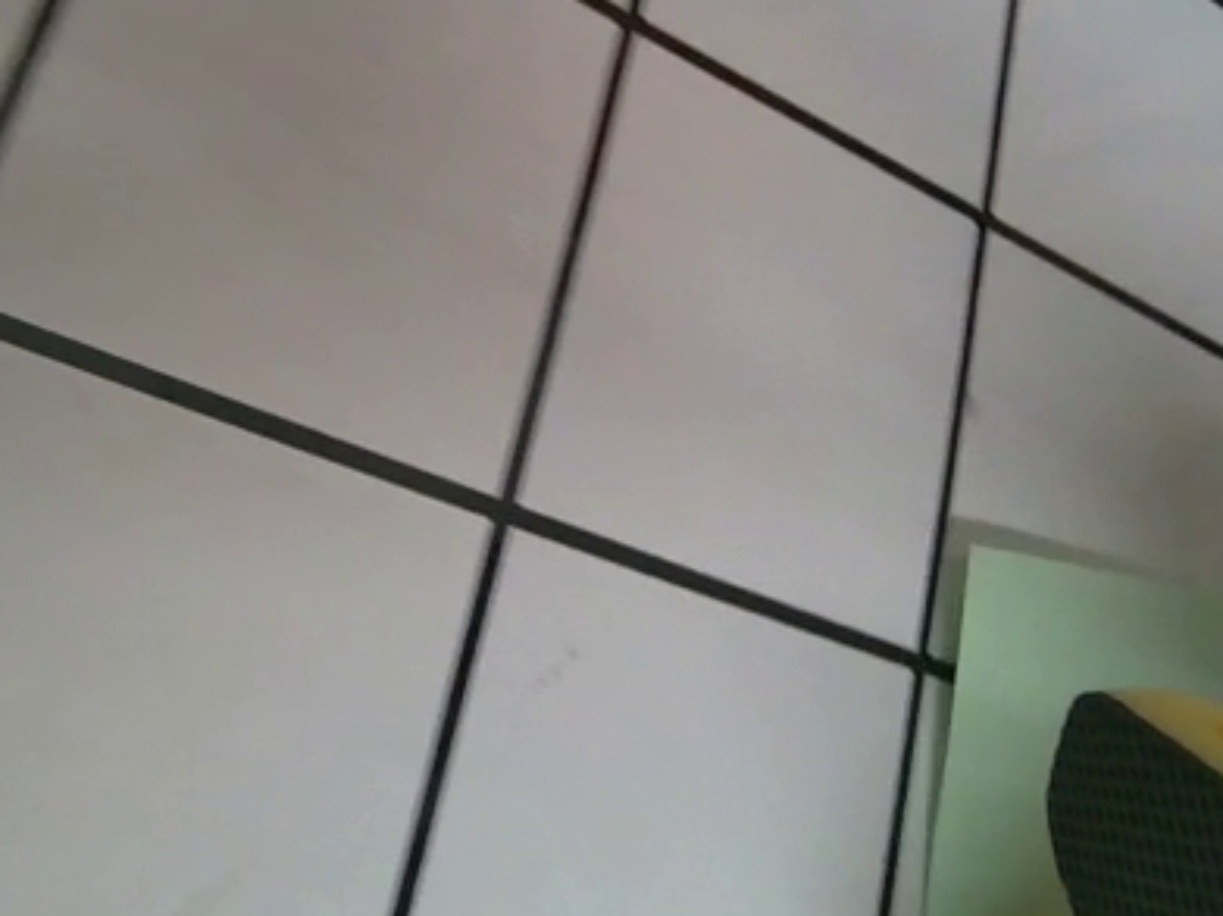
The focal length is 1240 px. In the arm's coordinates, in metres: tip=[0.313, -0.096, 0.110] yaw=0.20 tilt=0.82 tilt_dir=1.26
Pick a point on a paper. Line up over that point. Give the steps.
Paper: pixel (1046, 679)
Going straight down, the gripper lands at: (139, 667)
Gap right in the picture ≈ 0.192 m
Gap up in the picture ≈ -0.008 m
Picture right, in the arm's axes = (cos(yaw), sin(yaw)) = (cos(0.20), sin(0.20)) = (0.980, 0.199)
Picture up, in the arm's axes = (-sin(yaw), cos(yaw)) = (-0.199, 0.980)
Move = gap right × picture right + gap up × picture up = 0.192 × (0.980, 0.199) + (-0.008) × (-0.199, 0.980) = (0.190, 0.030) m
Target = tip + move = (0.313, -0.096) + (0.190, 0.030) = (0.503, -0.066) m
Distance to move = √(0.190² + 0.030²) = 0.192 m
Lined up to begin with (within 0.02 m)? 0.192 ≥ 0.02, so no
